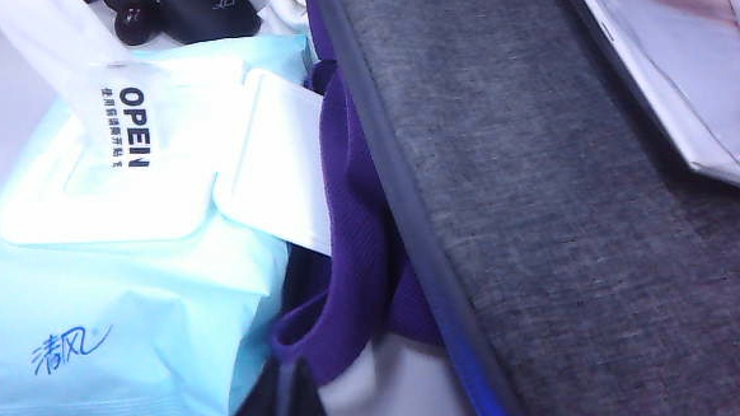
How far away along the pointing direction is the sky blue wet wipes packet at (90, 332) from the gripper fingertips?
5.8 cm

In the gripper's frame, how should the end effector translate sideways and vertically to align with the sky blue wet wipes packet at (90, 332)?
Left: 6.9 cm / down: 6.3 cm

